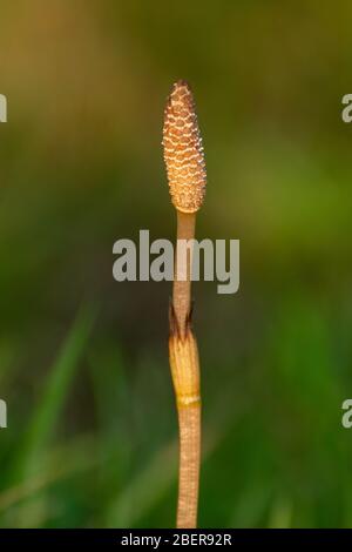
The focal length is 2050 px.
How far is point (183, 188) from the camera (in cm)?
43.1
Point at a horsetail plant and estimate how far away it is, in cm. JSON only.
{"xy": [181, 303], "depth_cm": 43.7}
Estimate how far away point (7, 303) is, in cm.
78.8
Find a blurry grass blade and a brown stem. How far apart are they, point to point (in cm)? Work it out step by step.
Blurry grass blade: at (56, 388), depth ≈ 57.0 cm
Brown stem: at (185, 383), depth ≈ 43.6 cm
Difference in the image plane ≈ 3.6 cm
Depth difference = 57.0 − 43.6 = 13.4 cm
Distance = √(difference in the image plane² + depth difference²) = √(3.6² + 13.4²) = 13.9 cm
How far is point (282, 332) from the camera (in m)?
0.697
